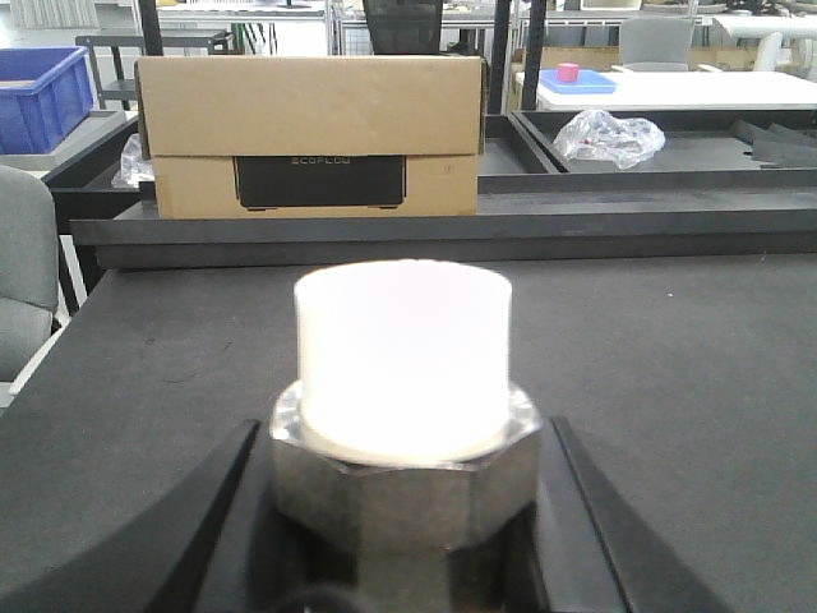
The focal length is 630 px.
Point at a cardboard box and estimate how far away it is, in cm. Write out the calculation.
Position in the image: (257, 137)
Endpoints: (148, 137), (479, 137)
Span in the image = 479 - 148 = 331 px
Real span ≈ 45.7 cm
Depth = focal length * real span / span in the image = 630 * 45.7 / 331 = 87.0 cm
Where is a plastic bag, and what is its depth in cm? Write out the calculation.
Position in the image: (594, 134)
Endpoints: (561, 130), (660, 148)
Span in the image = sqrt((660 - 561)^2 + (148 - 130)^2) = 101 px
Real span ≈ 23.7 cm
Depth = focal length * real span / span in the image = 630 * 23.7 / 101 = 147.8 cm
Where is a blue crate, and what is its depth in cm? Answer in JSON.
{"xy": [44, 109], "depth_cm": 139.5}
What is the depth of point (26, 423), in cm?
64.8
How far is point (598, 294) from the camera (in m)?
0.880
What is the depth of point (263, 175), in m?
0.901
